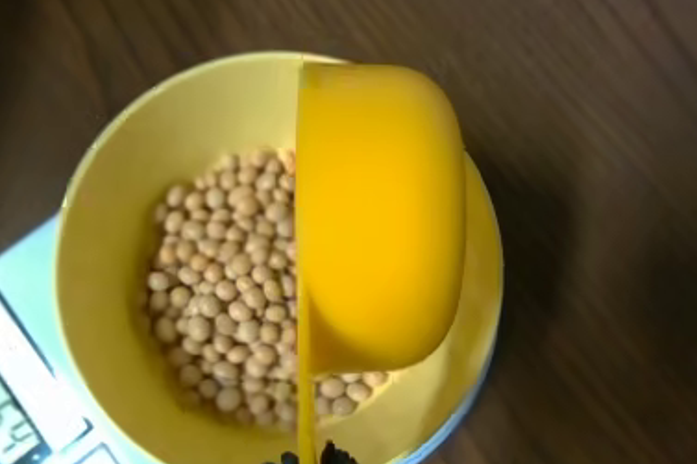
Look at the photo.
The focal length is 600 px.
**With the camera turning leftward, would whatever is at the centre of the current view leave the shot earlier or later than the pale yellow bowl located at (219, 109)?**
earlier

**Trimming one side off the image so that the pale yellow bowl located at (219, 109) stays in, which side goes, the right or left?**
right

